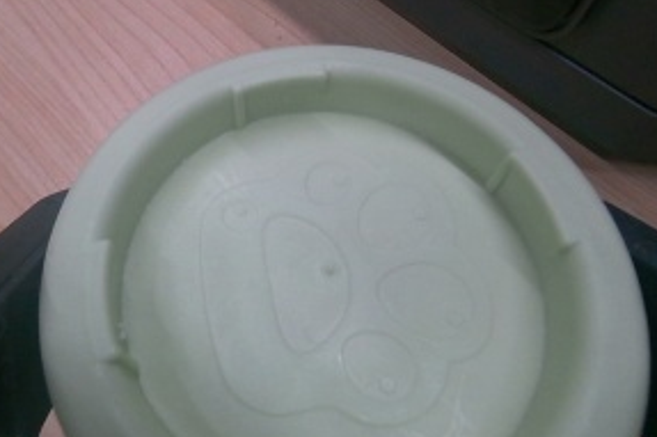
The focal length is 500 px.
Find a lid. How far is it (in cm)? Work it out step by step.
Position in the image: (339, 273)
Edges: (49, 247), (623, 247)
Size in pixels = 623 − 49 = 574 px
Physical size ≈ 7.5 cm
Distance from the camera = focal length × physical size ÷ size in pixels = 500 × 7.5 ÷ 574 = 6.5 cm
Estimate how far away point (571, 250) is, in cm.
6.5
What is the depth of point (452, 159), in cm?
7.8
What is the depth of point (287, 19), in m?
0.202
